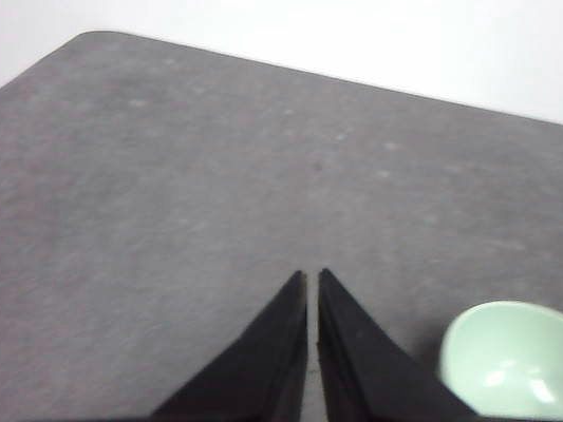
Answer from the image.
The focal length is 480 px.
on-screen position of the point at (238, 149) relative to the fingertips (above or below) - Above
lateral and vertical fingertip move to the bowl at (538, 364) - Right by 14.9 cm / down by 16.3 cm
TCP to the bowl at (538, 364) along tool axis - 15.0 cm
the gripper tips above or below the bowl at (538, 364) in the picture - Above
